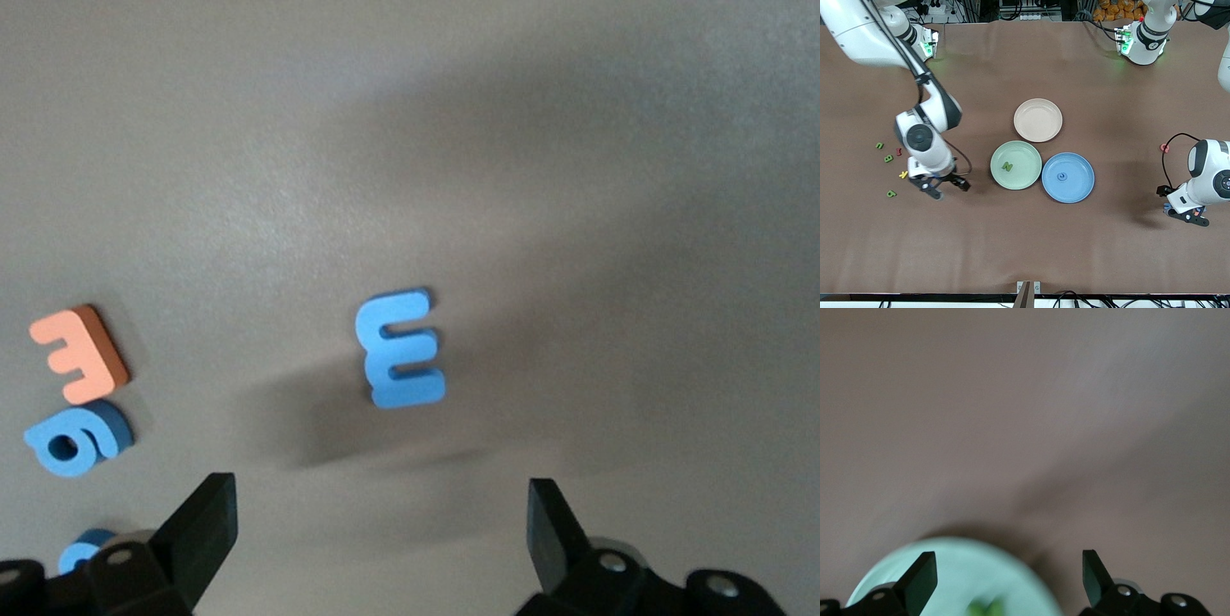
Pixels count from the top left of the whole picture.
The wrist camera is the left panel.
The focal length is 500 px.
distance camera the orange letter @ x=78, y=350
0.167 m.
Looking down from my wrist, is the orange letter @ x=78, y=350 off to my left? True or false?
True.
From the end effector's own viewpoint, up or down to point at the orange letter @ x=78, y=350?
Up.
